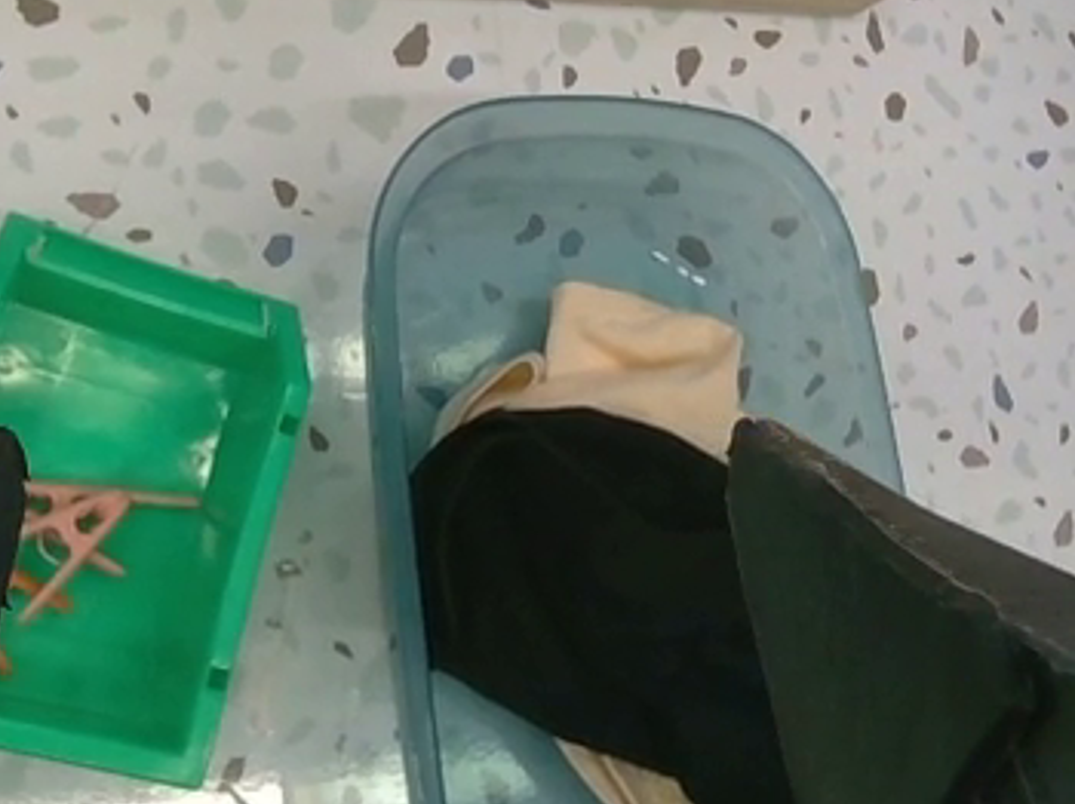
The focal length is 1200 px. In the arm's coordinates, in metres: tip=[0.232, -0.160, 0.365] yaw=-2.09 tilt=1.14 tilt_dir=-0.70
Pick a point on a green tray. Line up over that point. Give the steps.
Green tray: at (139, 375)
Spot straight below the gripper: (88, 528)
Gap right in the image ~ 0.019 m
Gap up in the image ~ 0.062 m
Image right, in the arm's axes = (cos(yaw), sin(yaw)) = (cos(-2.09), sin(-2.09)) = (-0.496, -0.868)
Image up, in the arm's axes = (-sin(yaw), cos(yaw)) = (0.868, -0.496)
Move = gap right * image right + gap up * image up = 0.019 * (-0.496, -0.868) + 0.062 * (0.868, -0.496) = (0.044, -0.047) m
New position = tip + move = (0.232, -0.160) + (0.044, -0.047) = (0.276, -0.207) m
Length of the move = sqrt(0.044**2 + (-0.047)**2) = 0.064 m
Lined up already (within 0.02 m)? 0.064 >= 0.02, so no
